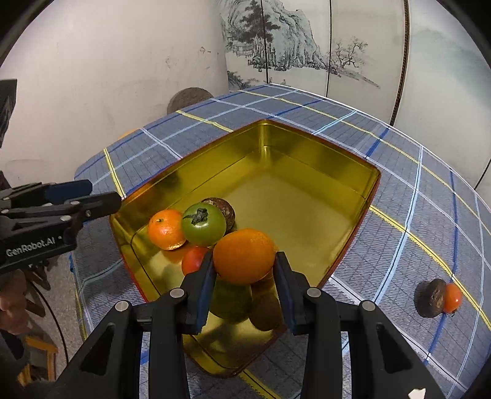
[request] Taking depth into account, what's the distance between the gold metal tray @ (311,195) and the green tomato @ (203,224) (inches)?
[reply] 5.3
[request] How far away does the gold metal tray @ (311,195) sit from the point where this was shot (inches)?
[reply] 8.3
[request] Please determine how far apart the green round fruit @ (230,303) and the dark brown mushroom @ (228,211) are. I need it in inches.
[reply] 3.5
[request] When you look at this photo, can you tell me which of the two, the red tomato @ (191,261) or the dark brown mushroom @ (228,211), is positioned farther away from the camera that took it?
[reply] dark brown mushroom
